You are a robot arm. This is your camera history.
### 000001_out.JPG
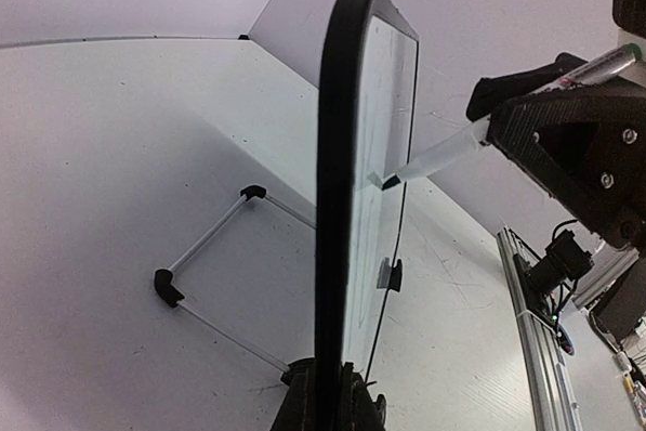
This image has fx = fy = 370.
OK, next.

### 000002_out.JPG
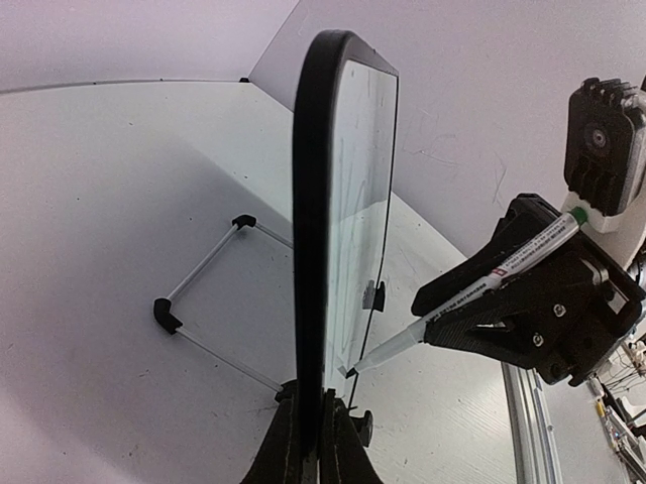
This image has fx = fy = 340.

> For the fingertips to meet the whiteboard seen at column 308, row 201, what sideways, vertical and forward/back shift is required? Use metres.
left by 0.00, up by 0.07, back by 0.01
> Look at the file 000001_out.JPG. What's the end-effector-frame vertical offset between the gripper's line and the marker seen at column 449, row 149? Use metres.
up by 0.05
